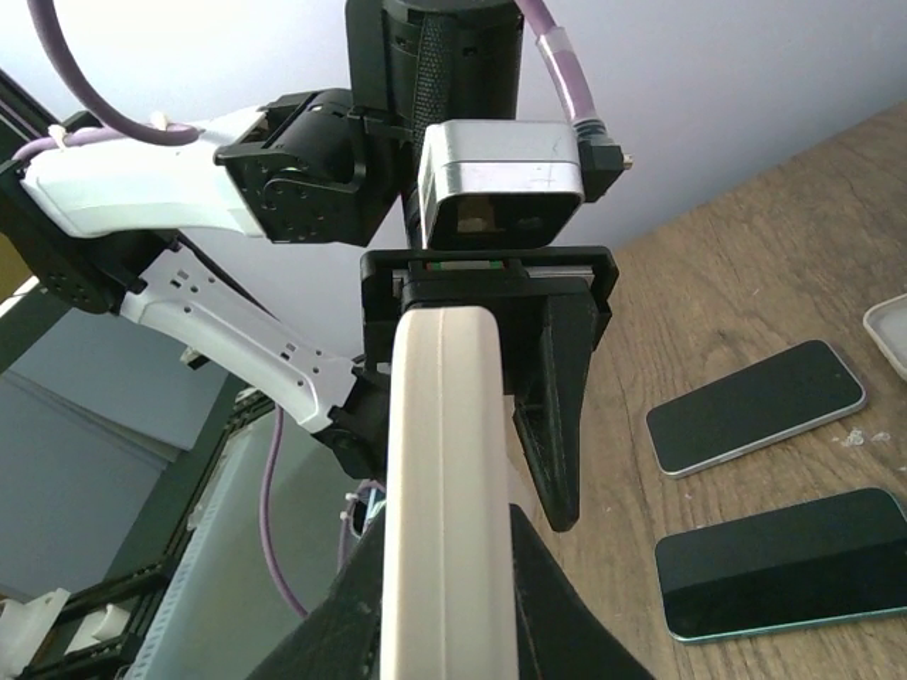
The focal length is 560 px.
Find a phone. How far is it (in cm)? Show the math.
Position in the image: (814, 563)
Edges: (776, 510), (793, 626)
Span in pixels = √((793 − 776)² + (626 − 510)²) = 117 px
Real span ≈ 7.1 cm
Distance from the camera = focal length × real span ÷ span in pixels = 560 × 7.1 ÷ 117 = 34.0 cm
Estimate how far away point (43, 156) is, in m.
0.359
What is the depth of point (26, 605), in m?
0.890
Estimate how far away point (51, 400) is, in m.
3.026
